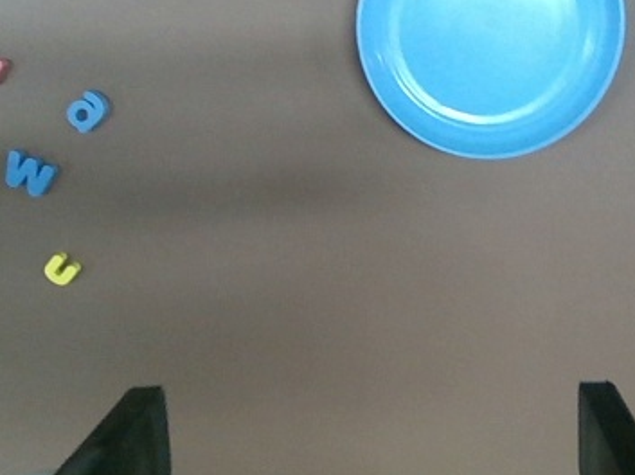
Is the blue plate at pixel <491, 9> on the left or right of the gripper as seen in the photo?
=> right
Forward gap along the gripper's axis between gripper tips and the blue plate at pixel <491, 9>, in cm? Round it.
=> roughly 38 centimeters
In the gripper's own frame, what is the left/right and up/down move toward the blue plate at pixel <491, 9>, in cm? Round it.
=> right: 7 centimeters and up: 12 centimeters
